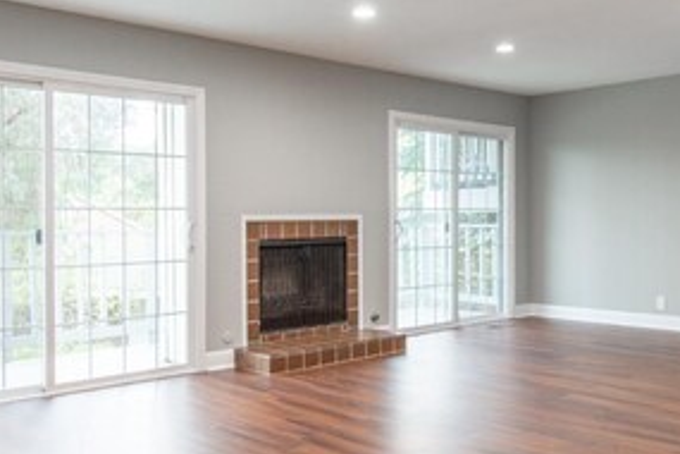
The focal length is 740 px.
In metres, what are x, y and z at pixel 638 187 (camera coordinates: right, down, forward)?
(3.11, -0.41, 7.66)

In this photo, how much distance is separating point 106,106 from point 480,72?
12.1 feet

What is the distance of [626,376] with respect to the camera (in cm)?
527

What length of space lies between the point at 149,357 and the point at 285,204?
5.52 feet

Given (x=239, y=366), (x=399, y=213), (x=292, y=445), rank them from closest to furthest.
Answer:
(x=292, y=445) < (x=239, y=366) < (x=399, y=213)

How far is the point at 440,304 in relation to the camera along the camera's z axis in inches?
306

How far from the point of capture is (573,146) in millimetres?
8221

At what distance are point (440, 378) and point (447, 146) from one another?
320cm

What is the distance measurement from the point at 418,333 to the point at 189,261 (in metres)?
2.69

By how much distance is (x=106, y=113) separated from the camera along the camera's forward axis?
5.33 m

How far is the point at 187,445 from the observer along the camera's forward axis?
3801 millimetres

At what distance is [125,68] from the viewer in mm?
5340

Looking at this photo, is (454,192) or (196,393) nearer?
(196,393)

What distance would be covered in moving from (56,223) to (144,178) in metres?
0.75

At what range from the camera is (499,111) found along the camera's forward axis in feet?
27.3

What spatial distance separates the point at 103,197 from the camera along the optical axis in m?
5.31

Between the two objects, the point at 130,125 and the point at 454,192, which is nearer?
the point at 130,125

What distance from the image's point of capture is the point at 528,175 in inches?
340

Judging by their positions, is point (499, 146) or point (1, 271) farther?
point (499, 146)

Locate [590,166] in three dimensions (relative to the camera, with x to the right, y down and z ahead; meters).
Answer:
(2.75, -0.67, 8.06)

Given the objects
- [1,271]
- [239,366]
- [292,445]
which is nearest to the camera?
[292,445]

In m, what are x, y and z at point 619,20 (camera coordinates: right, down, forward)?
(2.02, -1.49, 5.30)

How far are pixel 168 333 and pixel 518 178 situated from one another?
4596 millimetres
